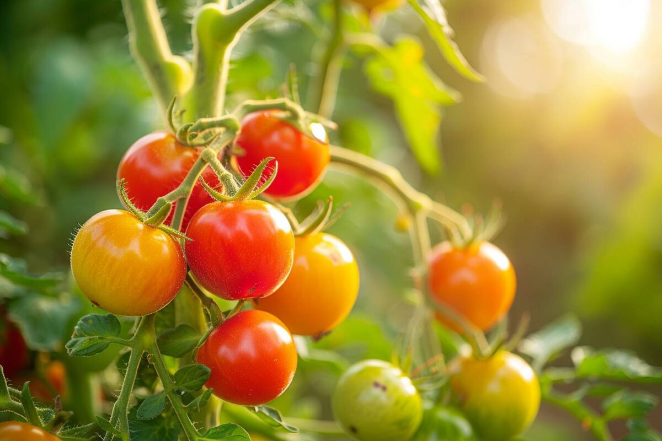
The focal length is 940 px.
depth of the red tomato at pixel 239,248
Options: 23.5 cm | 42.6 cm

23.5 cm

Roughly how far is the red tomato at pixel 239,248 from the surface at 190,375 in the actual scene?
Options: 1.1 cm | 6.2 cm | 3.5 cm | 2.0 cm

3.5 cm

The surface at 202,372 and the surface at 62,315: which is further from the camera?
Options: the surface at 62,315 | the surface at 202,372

the surface at 62,315

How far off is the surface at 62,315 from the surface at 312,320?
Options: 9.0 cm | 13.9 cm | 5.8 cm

9.0 cm

